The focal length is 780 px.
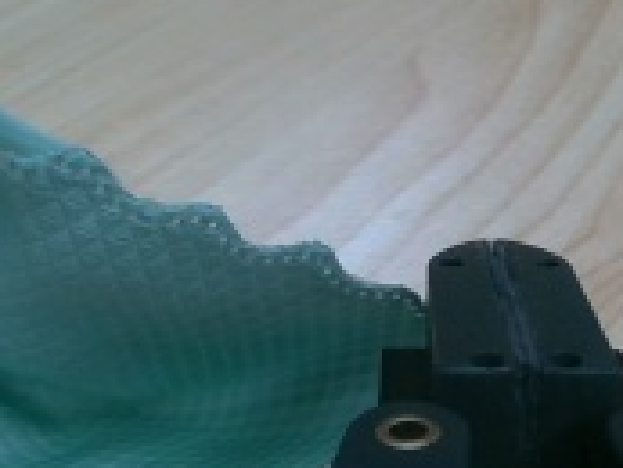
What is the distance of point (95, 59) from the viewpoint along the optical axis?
19.6 centimetres

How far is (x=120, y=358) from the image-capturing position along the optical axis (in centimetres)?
12.9

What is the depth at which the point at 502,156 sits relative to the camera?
7.34 inches

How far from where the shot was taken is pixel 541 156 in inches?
7.38

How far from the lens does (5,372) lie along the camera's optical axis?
0.12m

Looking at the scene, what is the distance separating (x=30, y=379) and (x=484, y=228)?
0.10 m

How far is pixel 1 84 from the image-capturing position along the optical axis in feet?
0.62

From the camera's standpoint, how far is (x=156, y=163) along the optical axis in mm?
179

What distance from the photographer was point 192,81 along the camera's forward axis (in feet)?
0.64

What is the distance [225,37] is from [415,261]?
7.8 centimetres

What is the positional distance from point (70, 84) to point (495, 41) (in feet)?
0.35

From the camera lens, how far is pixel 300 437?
12.3 centimetres

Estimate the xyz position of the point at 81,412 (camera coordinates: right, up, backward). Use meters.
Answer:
(-0.035, -0.028, -0.125)

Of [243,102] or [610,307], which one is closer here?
[610,307]

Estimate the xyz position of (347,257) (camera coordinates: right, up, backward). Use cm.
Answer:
(0.8, -0.5, -16.8)

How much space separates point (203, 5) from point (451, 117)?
0.07 meters

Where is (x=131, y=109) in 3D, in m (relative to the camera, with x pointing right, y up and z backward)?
(-0.041, 0.028, -0.188)

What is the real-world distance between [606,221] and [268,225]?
78 mm
